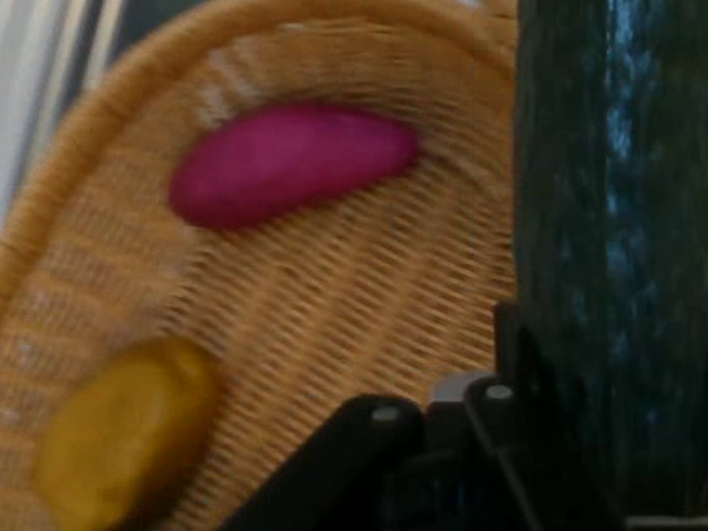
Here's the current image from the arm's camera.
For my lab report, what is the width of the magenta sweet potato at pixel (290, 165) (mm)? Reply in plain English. To grasp the magenta sweet potato at pixel (290, 165), the gripper must open about 44 millimetres.
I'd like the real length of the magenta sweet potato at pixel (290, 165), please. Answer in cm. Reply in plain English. From one end to the other, the magenta sweet potato at pixel (290, 165) is roughly 10.7 centimetres.
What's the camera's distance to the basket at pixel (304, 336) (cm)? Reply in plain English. The depth of the basket at pixel (304, 336) is 43.3 centimetres.
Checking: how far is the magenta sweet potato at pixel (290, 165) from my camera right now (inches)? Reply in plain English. The magenta sweet potato at pixel (290, 165) appears at a camera distance of 16.3 inches.
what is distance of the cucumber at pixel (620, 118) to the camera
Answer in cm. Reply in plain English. Measured from the camera, the cucumber at pixel (620, 118) is 14.3 centimetres away.
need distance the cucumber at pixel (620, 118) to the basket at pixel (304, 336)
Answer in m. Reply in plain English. Measured in 3D, the distance from the cucumber at pixel (620, 118) to the basket at pixel (304, 336) is 0.310 metres.
